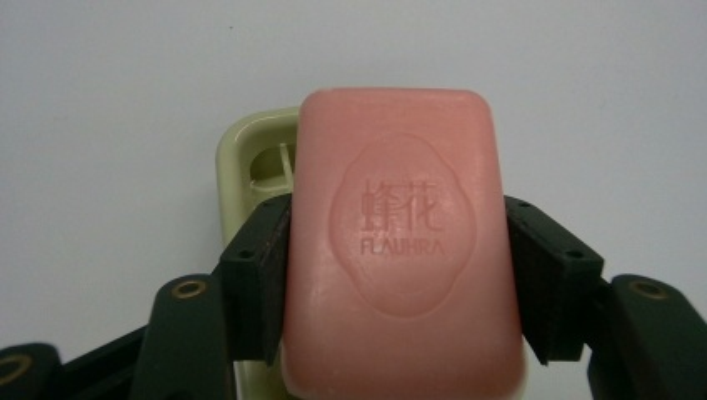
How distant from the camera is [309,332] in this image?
0.07 meters

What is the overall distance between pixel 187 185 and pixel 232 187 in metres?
0.05

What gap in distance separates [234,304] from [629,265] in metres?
0.17

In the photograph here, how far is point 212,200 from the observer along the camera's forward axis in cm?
16.0

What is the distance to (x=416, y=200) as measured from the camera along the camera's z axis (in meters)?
0.08

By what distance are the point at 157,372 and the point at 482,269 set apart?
6.2cm

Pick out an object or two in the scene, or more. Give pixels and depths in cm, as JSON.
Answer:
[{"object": "pink soap", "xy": [401, 250], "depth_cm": 7.8}]

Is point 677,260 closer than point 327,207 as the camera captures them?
No

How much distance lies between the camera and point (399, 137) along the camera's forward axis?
0.09 metres

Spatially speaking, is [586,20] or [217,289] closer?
[217,289]

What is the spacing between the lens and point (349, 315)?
0.243ft

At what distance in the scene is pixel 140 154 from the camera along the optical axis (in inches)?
6.62

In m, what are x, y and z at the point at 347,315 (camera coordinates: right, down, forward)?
(-0.001, 0.024, 0.074)

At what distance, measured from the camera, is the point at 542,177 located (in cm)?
17.6

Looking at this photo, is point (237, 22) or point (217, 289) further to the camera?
point (237, 22)

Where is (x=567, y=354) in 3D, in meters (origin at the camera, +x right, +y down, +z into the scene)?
(0.043, 0.031, 0.073)

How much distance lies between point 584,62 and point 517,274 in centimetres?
19.0

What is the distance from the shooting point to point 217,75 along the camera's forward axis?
0.626 feet
